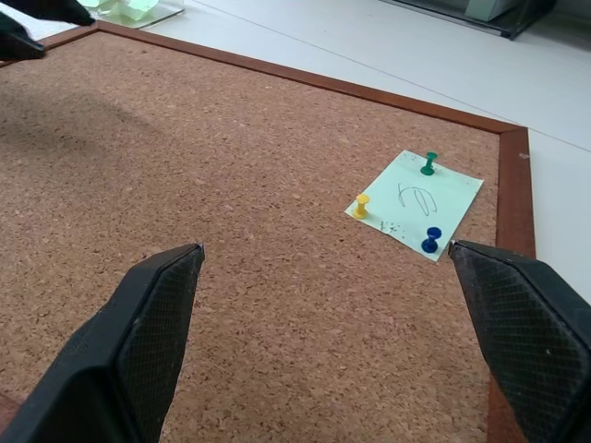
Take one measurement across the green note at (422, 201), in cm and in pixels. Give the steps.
Actual size ≈ 5.0 cm
Edge pixels: (376, 176), (460, 222)
Size in the image = √((460 - 376)² + (222 - 176)²) = 96 px
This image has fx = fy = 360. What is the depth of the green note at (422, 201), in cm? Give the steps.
Distance from the camera = focal length × actual size / size in the image = 360 × 5.0 / 96 = 18.8 cm
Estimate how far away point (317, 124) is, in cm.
24.1
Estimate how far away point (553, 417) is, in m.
0.062
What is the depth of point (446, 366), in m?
0.130
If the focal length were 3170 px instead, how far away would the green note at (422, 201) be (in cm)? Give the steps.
Distance from the camera = focal length × actual size / size in the image = 3170 × 5.0 / 96 = 165.1 cm
